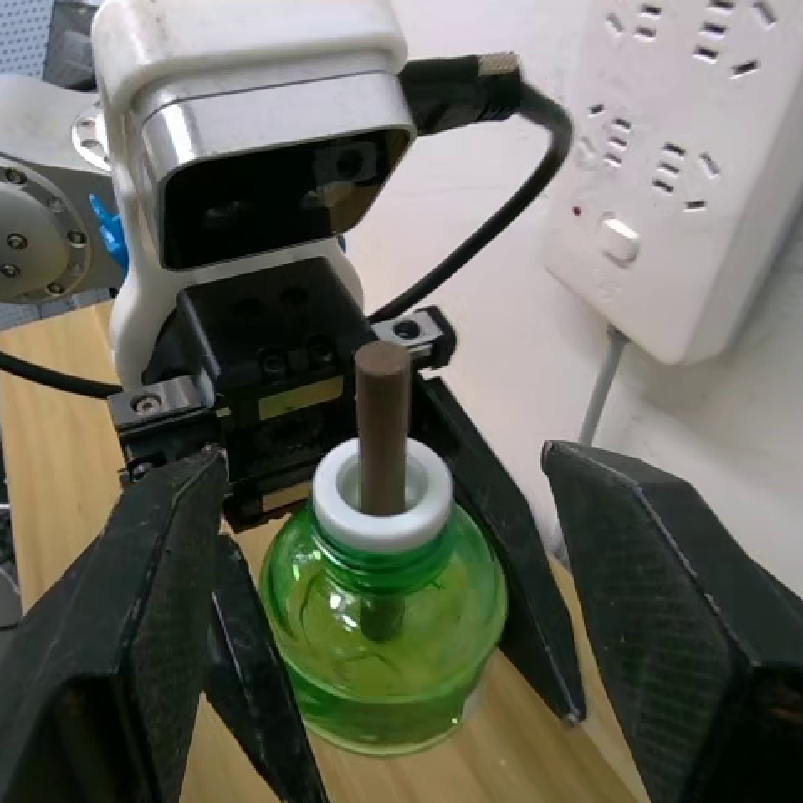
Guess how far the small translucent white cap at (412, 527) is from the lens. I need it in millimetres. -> 104 mm
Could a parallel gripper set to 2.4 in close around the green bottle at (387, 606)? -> yes
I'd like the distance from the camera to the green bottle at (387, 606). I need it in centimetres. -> 11.2 cm
